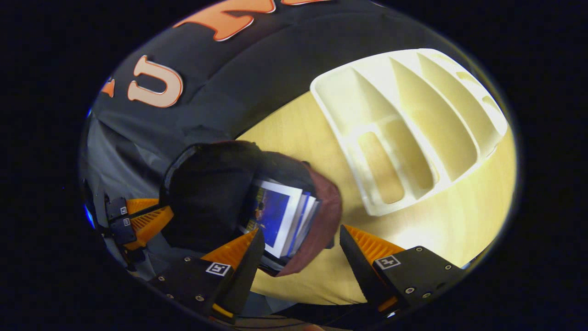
- estimated depth of the point at (374, 151): 11.2 inches
- estimated depth of the point at (327, 219): 10.2 inches
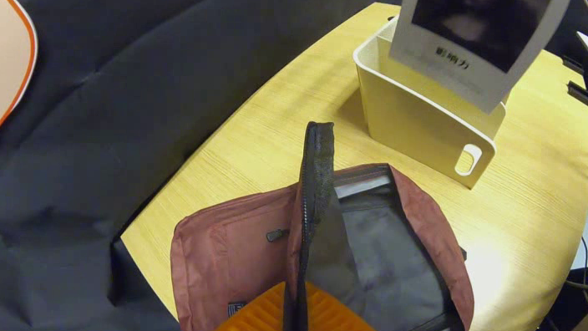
- estimated depth of the point at (475, 210): 14.1 inches
- estimated depth of the point at (75, 190): 13.4 inches
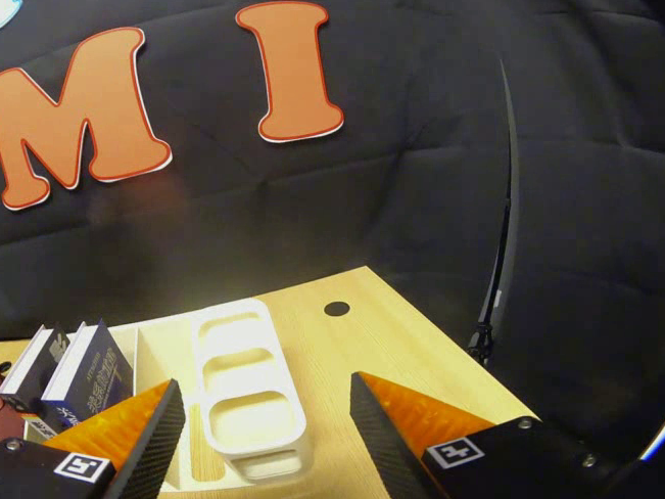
- estimated depth of the point at (226, 353): 14.1 inches
- estimated depth of the point at (320, 440): 15.1 inches
